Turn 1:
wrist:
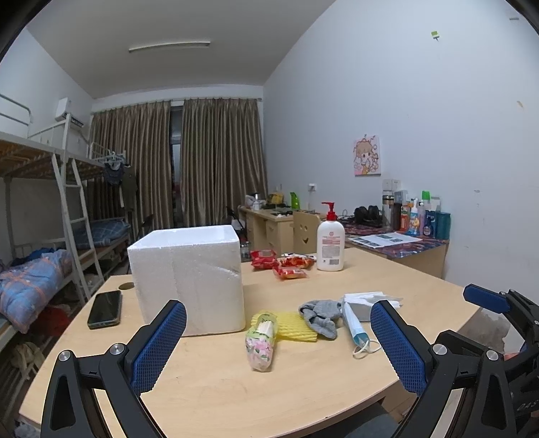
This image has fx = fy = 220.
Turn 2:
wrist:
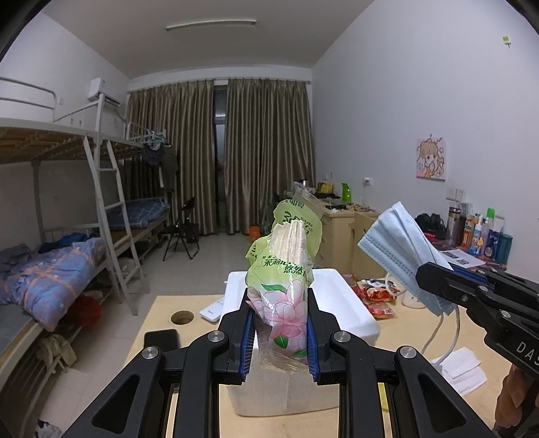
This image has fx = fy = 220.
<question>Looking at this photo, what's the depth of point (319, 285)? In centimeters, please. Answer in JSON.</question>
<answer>{"result_cm": 33.8}</answer>
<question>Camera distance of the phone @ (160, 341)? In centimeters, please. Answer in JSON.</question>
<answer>{"result_cm": 35.2}</answer>
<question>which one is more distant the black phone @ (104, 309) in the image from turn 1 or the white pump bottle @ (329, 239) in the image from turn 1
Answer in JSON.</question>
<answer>{"result": "white pump bottle"}</answer>
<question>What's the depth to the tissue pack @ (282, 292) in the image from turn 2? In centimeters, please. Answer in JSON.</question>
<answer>{"result_cm": 9.2}</answer>
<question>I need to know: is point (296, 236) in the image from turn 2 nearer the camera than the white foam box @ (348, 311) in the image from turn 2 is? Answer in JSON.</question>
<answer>{"result": true}</answer>
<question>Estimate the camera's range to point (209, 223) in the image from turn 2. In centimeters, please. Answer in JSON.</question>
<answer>{"result_cm": 361.3}</answer>
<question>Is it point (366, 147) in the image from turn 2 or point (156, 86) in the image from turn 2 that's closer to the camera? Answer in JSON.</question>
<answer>{"result": "point (366, 147) in the image from turn 2"}</answer>
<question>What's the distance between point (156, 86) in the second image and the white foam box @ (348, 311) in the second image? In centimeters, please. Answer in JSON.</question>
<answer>{"result_cm": 433.2}</answer>
